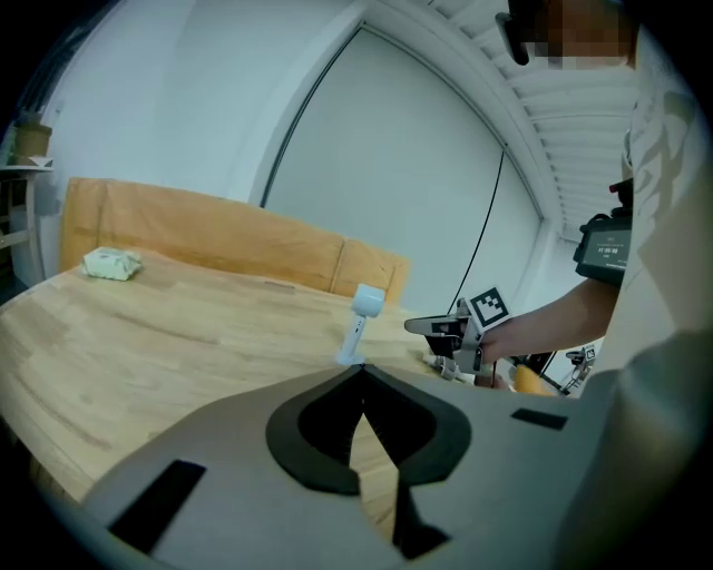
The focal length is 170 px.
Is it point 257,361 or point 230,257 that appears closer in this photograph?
point 257,361

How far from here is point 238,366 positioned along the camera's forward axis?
0.23 m

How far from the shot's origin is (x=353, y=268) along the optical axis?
80.5 centimetres

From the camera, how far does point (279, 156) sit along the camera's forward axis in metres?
0.72

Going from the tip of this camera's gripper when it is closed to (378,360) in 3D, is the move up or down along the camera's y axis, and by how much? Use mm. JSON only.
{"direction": "down", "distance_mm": 140}

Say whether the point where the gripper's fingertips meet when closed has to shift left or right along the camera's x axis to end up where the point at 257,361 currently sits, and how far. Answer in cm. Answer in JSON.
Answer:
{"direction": "left", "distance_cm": 19.1}

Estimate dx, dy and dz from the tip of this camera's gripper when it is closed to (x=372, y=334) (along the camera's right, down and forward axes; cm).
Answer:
(3.8, 11.1, 41.0)

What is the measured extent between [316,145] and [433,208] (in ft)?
2.96

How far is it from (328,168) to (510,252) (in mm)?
2316

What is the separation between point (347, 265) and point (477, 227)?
138.5 centimetres

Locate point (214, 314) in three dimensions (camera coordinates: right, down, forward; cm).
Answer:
(-33.9, 7.5, 32.3)

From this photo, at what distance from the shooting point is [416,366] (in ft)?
1.36

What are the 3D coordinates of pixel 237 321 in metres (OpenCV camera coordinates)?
(-0.284, 0.091, 0.343)

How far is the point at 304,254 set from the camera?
2.270ft

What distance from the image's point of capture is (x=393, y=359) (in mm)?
421

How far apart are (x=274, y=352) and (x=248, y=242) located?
19.25 inches

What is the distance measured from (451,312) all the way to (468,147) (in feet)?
5.16

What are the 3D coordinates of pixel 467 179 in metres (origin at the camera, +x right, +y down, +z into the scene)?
(0.924, -0.877, 1.151)

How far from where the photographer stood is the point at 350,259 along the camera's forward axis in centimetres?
78.3

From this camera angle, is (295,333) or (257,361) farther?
(295,333)

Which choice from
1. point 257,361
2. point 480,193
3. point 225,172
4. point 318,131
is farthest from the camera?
point 480,193

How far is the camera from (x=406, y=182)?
100.3 cm

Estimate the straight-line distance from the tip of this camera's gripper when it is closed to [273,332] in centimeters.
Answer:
33.1

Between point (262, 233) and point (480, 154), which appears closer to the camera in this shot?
point (262, 233)

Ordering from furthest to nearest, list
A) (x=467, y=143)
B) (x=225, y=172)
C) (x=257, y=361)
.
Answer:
(x=467, y=143) → (x=225, y=172) → (x=257, y=361)

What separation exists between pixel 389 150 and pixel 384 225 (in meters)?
0.49

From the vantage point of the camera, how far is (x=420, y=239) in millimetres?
1189
